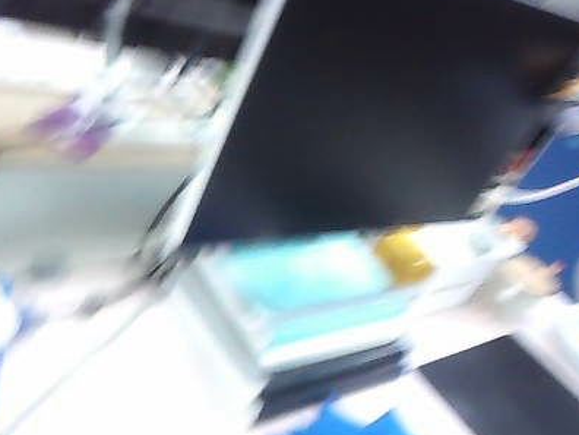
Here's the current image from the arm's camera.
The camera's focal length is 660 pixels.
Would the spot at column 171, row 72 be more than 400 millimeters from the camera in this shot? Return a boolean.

true

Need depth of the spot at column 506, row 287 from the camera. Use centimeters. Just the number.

115.8

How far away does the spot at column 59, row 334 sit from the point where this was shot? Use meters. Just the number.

0.734

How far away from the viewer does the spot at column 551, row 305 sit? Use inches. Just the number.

52.2

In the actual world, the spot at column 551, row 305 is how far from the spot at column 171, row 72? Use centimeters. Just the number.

85.1

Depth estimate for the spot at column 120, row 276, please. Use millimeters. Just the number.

854

